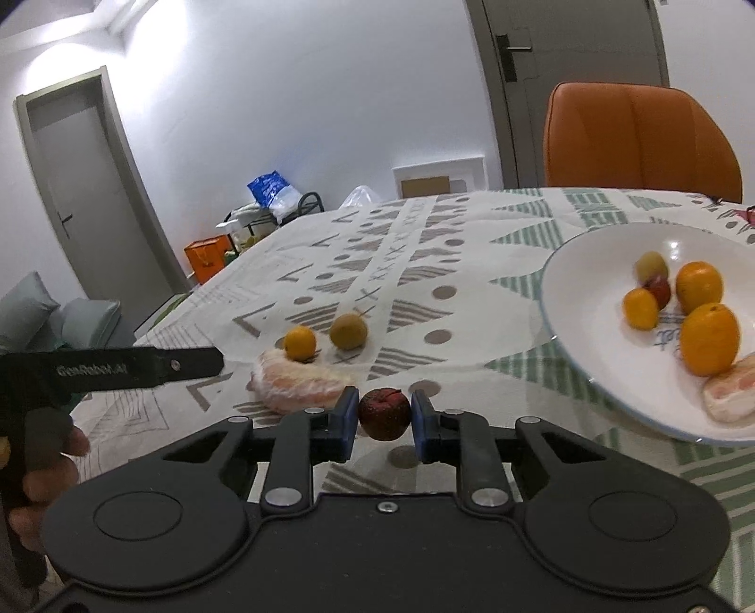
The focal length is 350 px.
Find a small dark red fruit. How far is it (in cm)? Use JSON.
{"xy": [383, 409], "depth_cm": 11.9}
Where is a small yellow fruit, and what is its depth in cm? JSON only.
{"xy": [300, 343], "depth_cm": 24.4}
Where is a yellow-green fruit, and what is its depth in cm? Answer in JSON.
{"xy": [349, 328], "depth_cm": 24.2}
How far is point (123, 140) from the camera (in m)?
1.803
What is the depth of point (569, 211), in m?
0.341
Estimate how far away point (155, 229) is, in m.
2.188
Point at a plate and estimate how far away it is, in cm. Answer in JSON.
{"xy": [635, 367], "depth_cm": 16.1}
